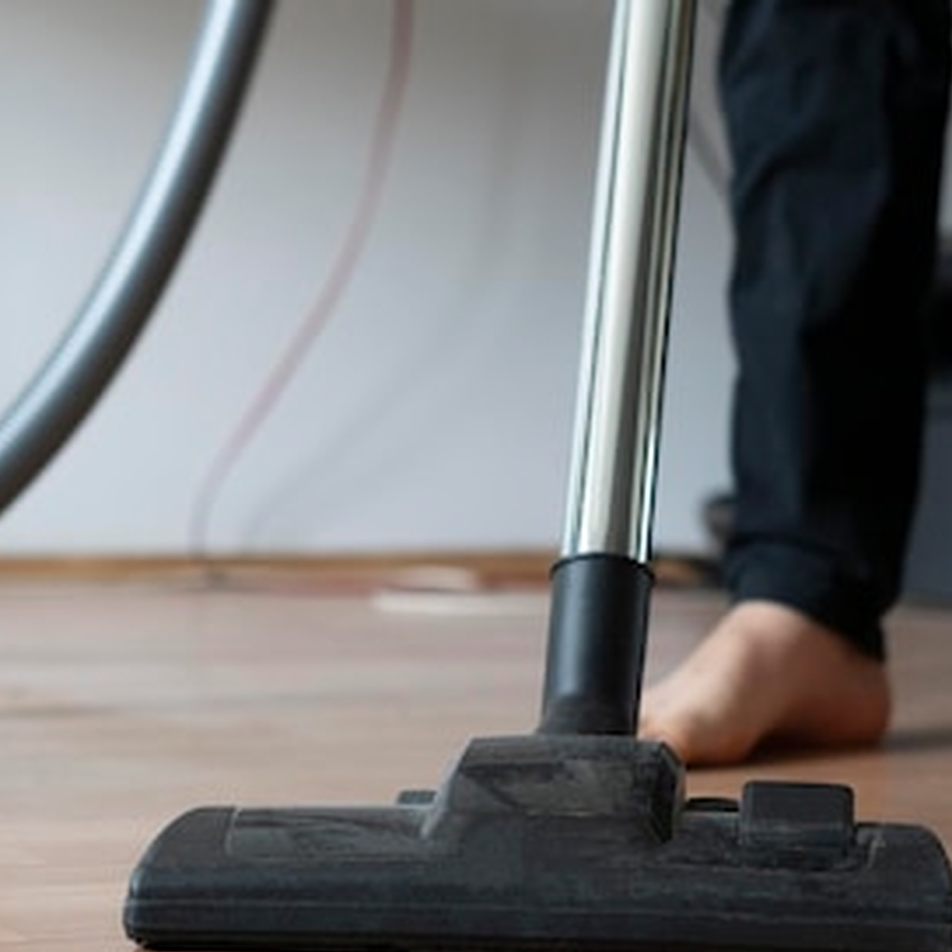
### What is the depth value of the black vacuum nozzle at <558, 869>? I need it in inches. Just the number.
57.1

